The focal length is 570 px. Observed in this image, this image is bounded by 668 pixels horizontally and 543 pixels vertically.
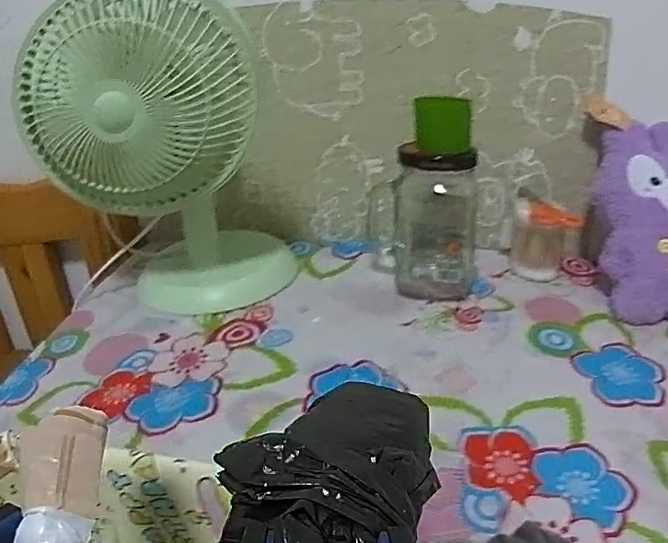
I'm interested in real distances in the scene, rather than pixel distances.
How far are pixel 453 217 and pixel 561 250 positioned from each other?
0.149 meters

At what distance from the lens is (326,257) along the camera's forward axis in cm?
63.6

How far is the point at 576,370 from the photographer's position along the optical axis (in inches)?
16.60

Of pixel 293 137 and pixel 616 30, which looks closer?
pixel 616 30

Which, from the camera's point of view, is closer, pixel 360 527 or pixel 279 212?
pixel 360 527

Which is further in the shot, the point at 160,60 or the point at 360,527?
the point at 160,60

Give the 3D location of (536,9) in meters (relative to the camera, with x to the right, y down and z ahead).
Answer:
(0.207, -0.286, 0.527)

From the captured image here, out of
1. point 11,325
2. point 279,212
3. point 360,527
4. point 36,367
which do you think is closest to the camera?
point 360,527

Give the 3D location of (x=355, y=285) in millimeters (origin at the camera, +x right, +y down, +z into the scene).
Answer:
(21, 14, 567)

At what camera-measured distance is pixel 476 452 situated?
0.345 meters

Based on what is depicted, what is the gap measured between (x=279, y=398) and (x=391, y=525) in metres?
0.295

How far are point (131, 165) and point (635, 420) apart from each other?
433 mm

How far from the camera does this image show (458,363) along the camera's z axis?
17.16 inches

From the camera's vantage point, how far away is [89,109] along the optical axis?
1.334 feet

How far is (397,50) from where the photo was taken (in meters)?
0.578

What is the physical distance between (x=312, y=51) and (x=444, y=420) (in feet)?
1.378

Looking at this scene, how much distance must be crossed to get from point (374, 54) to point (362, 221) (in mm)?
197

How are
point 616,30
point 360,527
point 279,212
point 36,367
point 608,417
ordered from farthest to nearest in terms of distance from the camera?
point 279,212 → point 616,30 → point 36,367 → point 608,417 → point 360,527

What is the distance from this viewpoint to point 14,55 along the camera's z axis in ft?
2.076

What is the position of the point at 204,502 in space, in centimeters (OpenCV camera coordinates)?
(-5.3, 9.3, 21.3)

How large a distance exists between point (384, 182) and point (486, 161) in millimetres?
118

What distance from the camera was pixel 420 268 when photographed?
0.515 m

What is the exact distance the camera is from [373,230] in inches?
26.32
